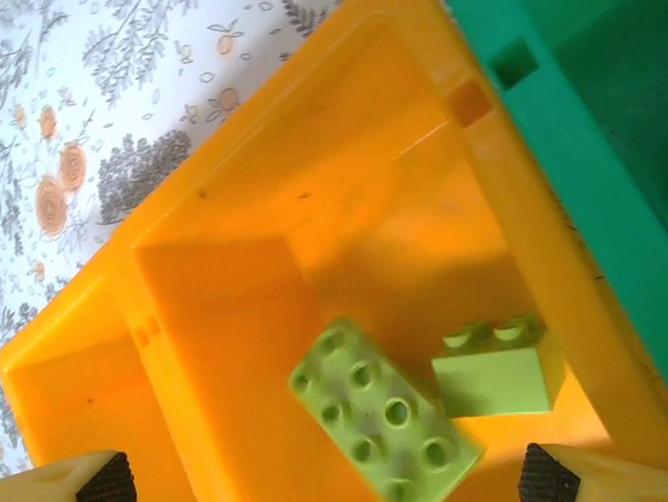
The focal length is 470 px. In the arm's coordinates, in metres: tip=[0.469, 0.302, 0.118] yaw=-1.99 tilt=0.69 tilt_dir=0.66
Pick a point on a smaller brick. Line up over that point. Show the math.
Smaller brick: at (498, 364)
Going straight down, the gripper lands at: (446, 382)
Gap right in the picture: about 0.015 m
Gap up in the picture: about 0.008 m
Picture right, in the arm's axes = (cos(yaw), sin(yaw)) = (cos(-1.99), sin(-1.99)) = (-0.407, -0.913)
Picture up, in the arm's axes = (-sin(yaw), cos(yaw)) = (0.913, -0.407)
Move = gap right * picture right + gap up * picture up = 0.015 * (-0.407, -0.913) + 0.008 * (0.913, -0.407) = (0.001, -0.017) m
Goal = tip + move = (0.469, 0.302) + (0.001, -0.017) = (0.470, 0.285) m
Distance to move = sqrt(0.001^2 + (-0.017)^2) = 0.017 m
Lined up before moving (within 0.02 m)? 0.017 < 0.02, so yes
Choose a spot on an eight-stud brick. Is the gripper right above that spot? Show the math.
Eight-stud brick: at (384, 423)
Going straight down, the gripper lands at: (446, 382)
Gap right in the picture: about -0.015 m
Gap up in the picture: about -0.013 m
Picture right, in the arm's axes = (cos(yaw), sin(yaw)) = (cos(-1.99), sin(-1.99)) = (-0.407, -0.913)
Picture up, in the arm's axes = (-sin(yaw), cos(yaw)) = (0.913, -0.407)
Move = gap right * picture right + gap up * picture up = -0.015 * (-0.407, -0.913) + (-0.013) * (0.913, -0.407) = (-0.006, 0.019) m
Goal = tip + move = (0.469, 0.302) + (-0.006, 0.019) = (0.463, 0.321) m
Distance to move = sqrt((-0.006)^2 + 0.019^2) = 0.01992 m
Lined up (within 0.02 m)? 0.01992 < 0.02, so yes
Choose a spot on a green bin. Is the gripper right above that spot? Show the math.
Green bin: at (584, 159)
Going straight down, the gripper lands at: (446, 382)
Gap right in the picture: about 0.041 m
Gap up in the picture: about 0.059 m
Picture right, in the arm's axes = (cos(yaw), sin(yaw)) = (cos(-1.99), sin(-1.99)) = (-0.407, -0.913)
Picture up, in the arm's axes = (-sin(yaw), cos(yaw)) = (0.913, -0.407)
Move = gap right * picture right + gap up * picture up = 0.041 * (-0.407, -0.913) + 0.059 * (0.913, -0.407) = (0.037, -0.061) m
Goal = tip + move = (0.469, 0.302) + (0.037, -0.061) = (0.506, 0.241) m
Distance to move = sqrt(0.037^2 + (-0.061)^2) = 0.071 m
Lined up (within 0.02 m)? 0.071 >= 0.02, so no
